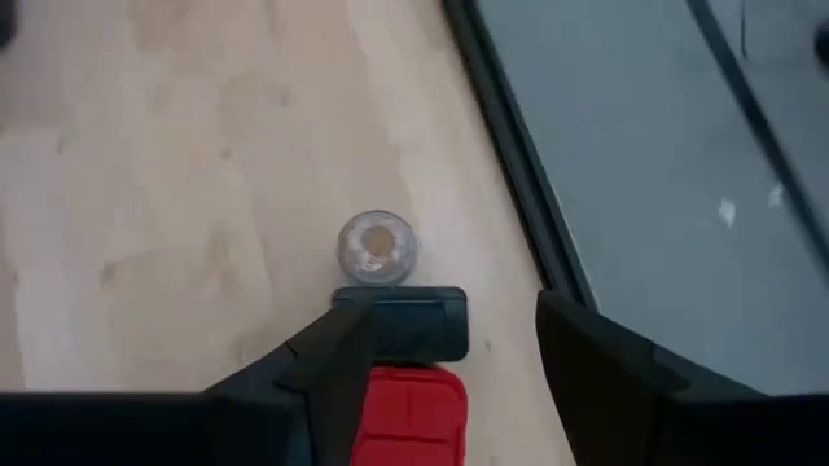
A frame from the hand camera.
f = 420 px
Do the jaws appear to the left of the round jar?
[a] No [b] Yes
a
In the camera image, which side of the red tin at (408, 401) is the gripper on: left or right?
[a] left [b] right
b
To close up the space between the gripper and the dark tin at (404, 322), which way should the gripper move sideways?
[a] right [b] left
b
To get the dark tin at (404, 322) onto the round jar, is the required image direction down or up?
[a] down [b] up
b
